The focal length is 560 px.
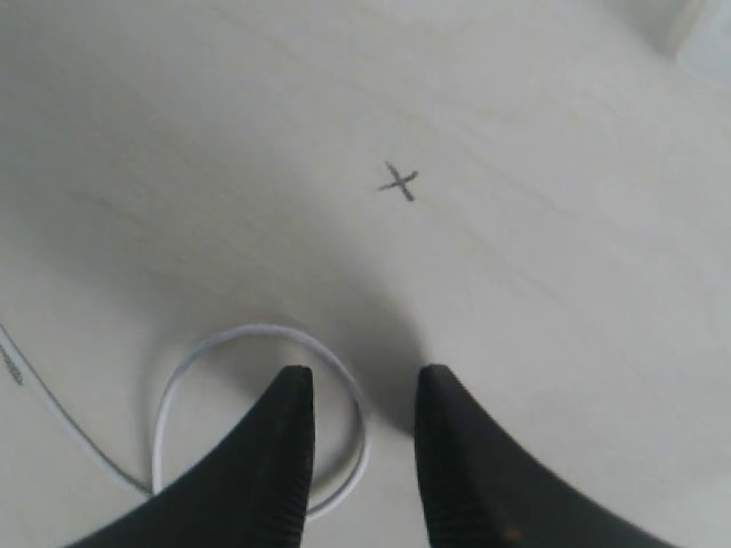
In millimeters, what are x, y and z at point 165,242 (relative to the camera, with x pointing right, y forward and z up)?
(-45, 129, 2)

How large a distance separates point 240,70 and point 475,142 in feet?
0.18

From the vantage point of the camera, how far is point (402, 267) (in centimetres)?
12.3

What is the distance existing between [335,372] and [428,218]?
4.0cm

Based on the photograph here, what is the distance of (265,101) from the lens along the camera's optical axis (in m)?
0.12

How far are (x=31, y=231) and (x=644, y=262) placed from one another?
13.7cm

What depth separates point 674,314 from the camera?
11.6 cm

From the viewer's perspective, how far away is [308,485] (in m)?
0.11

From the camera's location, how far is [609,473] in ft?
0.39

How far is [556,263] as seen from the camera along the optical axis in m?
0.12

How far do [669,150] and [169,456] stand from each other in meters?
0.13

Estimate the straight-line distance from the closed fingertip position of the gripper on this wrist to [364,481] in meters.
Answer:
0.02

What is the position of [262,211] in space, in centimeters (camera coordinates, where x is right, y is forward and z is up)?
(-2.3, 12.6, 0.9)

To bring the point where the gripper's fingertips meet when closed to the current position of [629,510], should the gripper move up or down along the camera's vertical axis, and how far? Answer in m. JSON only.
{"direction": "down", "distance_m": 0.021}

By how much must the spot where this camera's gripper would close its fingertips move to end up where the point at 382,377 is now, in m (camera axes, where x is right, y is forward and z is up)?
(0.003, 0.004, 0.006)

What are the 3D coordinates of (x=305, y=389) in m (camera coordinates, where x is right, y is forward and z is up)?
(-0.011, 0.105, -0.026)

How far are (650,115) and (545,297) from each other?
42mm

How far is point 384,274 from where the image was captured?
0.405 ft

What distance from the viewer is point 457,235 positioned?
12.1 centimetres

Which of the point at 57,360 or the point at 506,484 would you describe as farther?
the point at 57,360

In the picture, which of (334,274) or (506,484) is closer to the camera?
(506,484)

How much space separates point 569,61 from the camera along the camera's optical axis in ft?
0.38

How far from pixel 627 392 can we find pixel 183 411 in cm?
9.8

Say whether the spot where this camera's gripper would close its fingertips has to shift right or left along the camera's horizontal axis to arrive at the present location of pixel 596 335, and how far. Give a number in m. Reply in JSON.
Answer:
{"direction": "right", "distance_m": 0.047}
